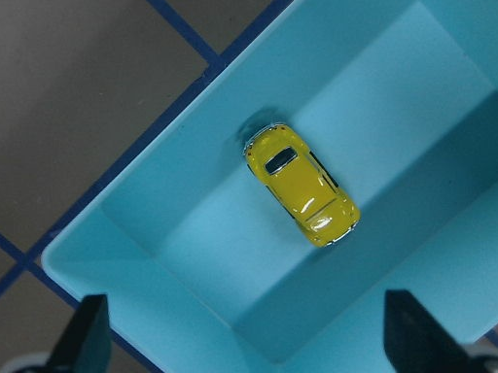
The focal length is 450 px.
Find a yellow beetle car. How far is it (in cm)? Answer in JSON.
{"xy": [278, 156], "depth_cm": 32.9}
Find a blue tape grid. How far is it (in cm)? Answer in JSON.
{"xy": [218, 61], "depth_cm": 35.5}
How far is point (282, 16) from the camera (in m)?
0.253
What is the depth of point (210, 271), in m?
0.391
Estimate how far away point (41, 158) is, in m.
0.378
